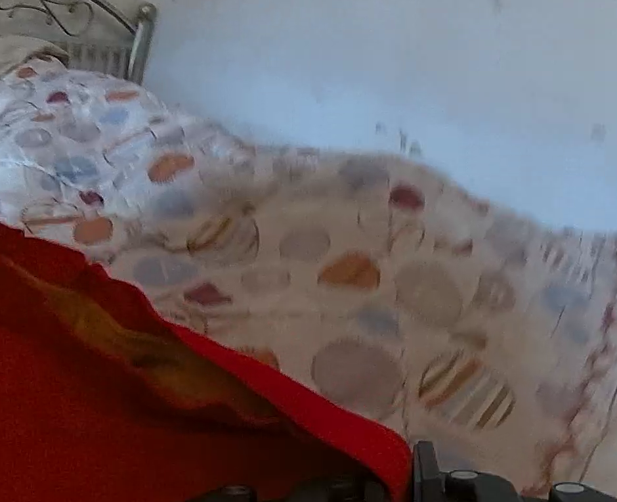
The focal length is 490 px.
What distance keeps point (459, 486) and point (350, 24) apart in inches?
60.49

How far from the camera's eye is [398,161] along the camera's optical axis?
2.171ft

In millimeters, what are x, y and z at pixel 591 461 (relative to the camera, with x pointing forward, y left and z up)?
(276, -197, -144)

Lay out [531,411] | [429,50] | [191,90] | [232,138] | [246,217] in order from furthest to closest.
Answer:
[191,90]
[429,50]
[232,138]
[246,217]
[531,411]

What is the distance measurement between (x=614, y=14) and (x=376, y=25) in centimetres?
69.5

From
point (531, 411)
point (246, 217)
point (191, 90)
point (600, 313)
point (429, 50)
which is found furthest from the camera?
point (191, 90)

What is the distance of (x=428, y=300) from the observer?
1.474 feet

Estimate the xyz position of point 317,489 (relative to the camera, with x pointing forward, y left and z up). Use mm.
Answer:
(86, -1, -46)

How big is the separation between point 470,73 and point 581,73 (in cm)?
30.9

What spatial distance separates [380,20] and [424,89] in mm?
268

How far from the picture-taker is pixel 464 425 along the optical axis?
1.039 ft

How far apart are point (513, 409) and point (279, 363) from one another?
0.598 ft

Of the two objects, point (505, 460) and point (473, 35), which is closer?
point (505, 460)

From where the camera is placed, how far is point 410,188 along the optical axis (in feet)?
2.00

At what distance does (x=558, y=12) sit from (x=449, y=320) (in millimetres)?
1140

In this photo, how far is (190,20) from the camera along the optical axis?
172.2 cm

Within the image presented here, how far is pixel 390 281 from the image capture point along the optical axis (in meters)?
0.46

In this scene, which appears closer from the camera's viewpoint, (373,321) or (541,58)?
(373,321)

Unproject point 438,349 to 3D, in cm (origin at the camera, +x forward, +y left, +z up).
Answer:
(39.4, -10.9, -8.2)

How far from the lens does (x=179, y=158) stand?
626 mm

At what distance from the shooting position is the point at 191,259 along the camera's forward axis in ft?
1.64

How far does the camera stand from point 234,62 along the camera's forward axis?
164.9 cm

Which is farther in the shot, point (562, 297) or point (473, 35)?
point (473, 35)
